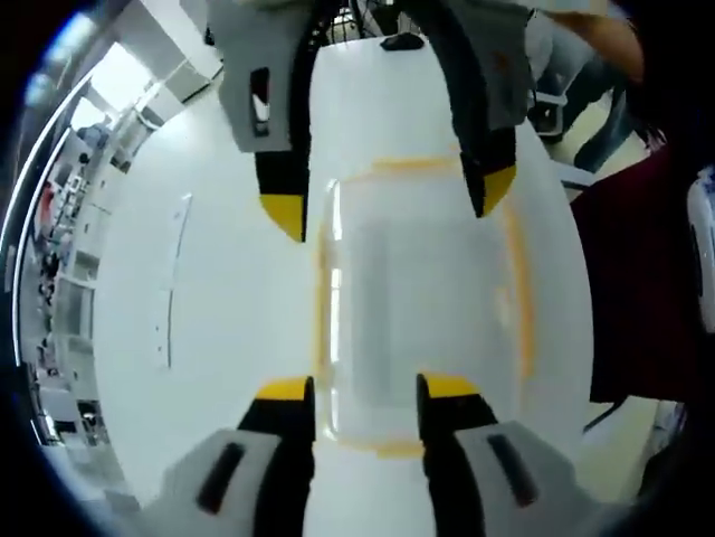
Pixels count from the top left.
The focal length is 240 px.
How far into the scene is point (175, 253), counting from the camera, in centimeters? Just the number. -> 29.4
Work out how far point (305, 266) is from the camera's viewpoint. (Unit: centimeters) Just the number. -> 24.1
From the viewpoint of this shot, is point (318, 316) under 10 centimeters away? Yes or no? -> no
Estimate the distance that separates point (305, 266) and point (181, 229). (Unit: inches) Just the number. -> 10.1
